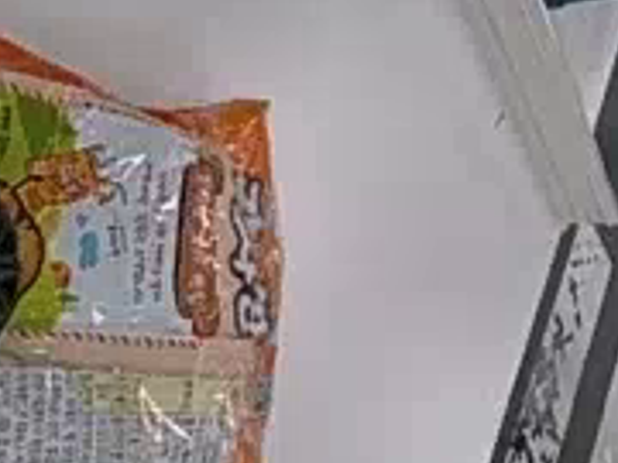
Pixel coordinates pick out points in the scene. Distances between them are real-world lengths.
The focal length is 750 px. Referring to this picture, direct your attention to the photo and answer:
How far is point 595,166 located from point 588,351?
2.53 metres

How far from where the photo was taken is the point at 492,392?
0.53 m

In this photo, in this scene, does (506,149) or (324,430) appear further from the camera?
(506,149)

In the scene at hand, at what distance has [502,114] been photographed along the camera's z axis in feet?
1.73

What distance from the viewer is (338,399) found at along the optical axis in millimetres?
391

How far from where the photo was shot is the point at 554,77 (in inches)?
19.87

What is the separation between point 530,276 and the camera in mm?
571

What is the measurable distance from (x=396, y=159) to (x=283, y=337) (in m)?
0.13

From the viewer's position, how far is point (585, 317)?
2.83m

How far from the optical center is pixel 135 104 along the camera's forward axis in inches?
11.17

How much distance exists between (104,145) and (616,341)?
3.20 meters

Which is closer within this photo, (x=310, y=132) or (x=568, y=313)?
(x=310, y=132)

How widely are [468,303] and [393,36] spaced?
0.604 feet

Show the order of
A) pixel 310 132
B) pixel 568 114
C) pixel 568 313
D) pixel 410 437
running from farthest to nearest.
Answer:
pixel 568 313 → pixel 568 114 → pixel 410 437 → pixel 310 132

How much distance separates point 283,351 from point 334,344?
4.0 centimetres

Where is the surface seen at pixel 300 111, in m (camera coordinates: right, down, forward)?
(-0.005, -0.057, 0.362)

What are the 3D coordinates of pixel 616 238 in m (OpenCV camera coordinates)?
(1.208, 0.031, 3.064)

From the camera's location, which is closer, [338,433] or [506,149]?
[338,433]

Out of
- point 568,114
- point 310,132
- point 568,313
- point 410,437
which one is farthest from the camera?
point 568,313

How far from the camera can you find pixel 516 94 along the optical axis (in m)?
0.52

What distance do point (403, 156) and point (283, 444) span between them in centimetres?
17.7

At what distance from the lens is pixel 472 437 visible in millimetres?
509

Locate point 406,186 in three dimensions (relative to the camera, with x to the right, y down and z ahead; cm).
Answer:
(5.5, -2.5, 43.6)
